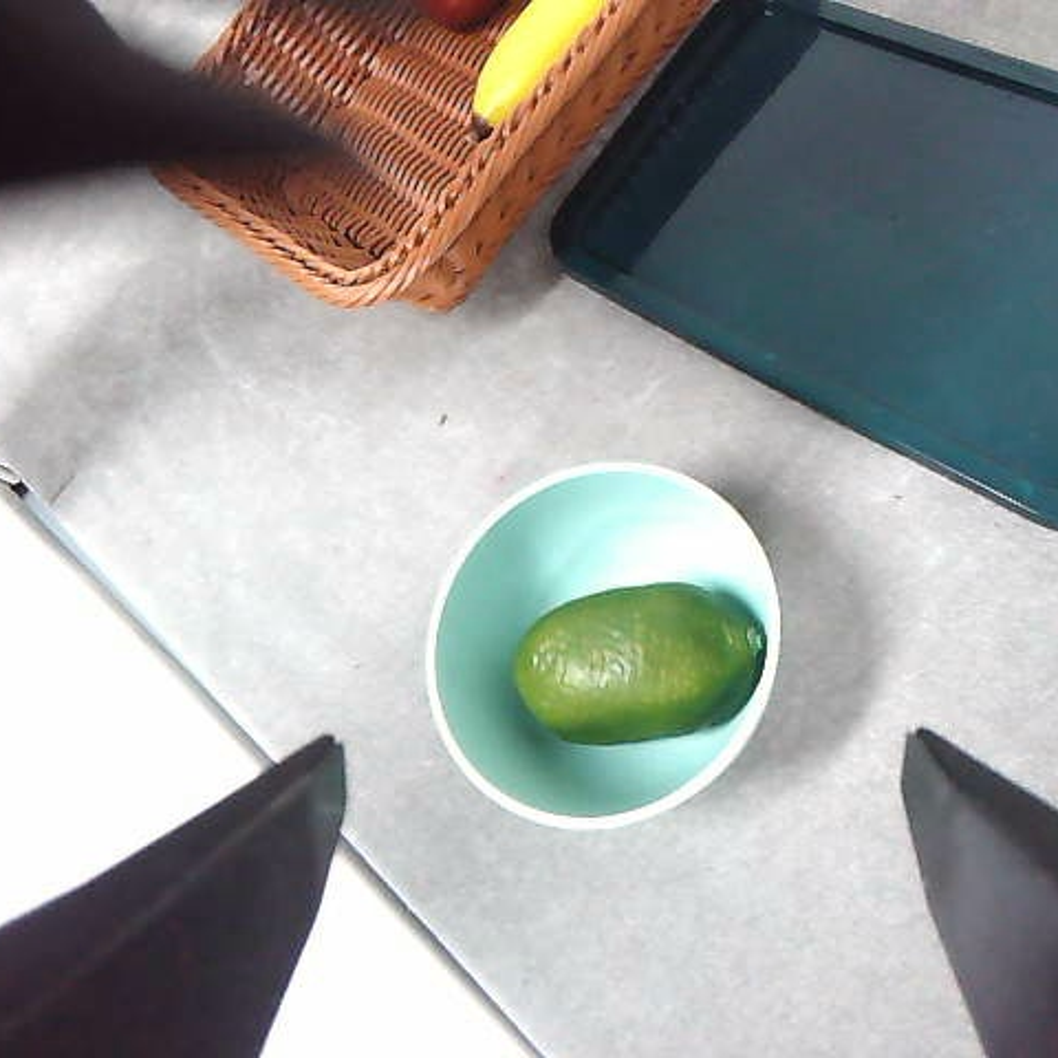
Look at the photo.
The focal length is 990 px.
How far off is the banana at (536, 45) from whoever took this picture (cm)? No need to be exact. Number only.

42

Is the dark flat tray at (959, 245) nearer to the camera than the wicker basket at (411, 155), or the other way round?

dark flat tray

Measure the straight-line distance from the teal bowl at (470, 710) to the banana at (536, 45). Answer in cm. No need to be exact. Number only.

28

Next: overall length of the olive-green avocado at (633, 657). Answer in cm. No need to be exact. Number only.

8

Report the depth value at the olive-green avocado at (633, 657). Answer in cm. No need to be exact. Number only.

31

